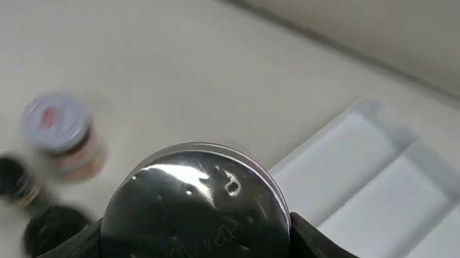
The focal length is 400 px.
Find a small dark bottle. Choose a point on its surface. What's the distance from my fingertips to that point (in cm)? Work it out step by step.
Where the fingertips would meet: at (202, 222), depth ≈ 14.9 cm
Small dark bottle: at (7, 180), depth ≈ 34.8 cm
Forward = object depth − fingertip depth = 34.8 − 14.9 = 19.9 cm
Right of the fingertips ≈ -17.7 cm
Down from the fingertips ≈ -1.1 cm
Distance = √(forward² + right² + down²) = √(19.9² + (-17.7)² + (-1.1)²) = 26.7 cm
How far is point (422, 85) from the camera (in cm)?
53.1
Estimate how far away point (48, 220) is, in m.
0.327
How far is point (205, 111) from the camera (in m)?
0.498
